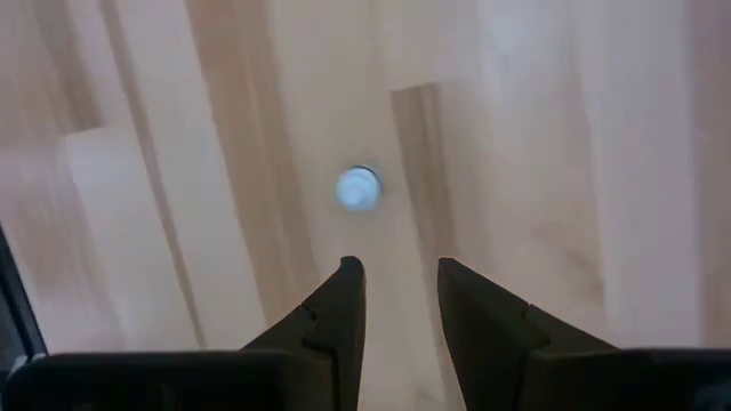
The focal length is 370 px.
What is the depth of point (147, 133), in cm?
19.5
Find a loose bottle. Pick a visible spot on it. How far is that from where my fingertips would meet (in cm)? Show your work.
Where the fingertips would meet: at (402, 270), depth ~ 10.9 cm
Loose bottle: at (359, 190), depth ~ 15.0 cm
Forward = object depth - fingertip depth = 15.0 - 10.9 = 4.1 cm
Right of the fingertips ~ -1.3 cm
Down from the fingertips ~ -2.5 cm
Total distance = sqrt(forward**2 + right**2 + down**2) = sqrt(4.1**2 + (-1.3)**2 + (-2.5)**2) = 5.0 cm
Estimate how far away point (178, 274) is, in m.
0.208
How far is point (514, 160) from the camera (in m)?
0.179
